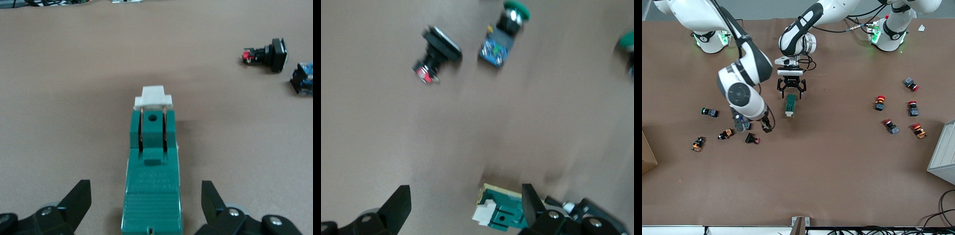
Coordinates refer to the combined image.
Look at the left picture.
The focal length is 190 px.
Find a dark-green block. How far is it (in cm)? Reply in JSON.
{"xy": [152, 186], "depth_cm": 14.8}
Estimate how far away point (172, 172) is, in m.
0.15
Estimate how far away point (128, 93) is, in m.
0.27
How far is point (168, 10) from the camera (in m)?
0.50
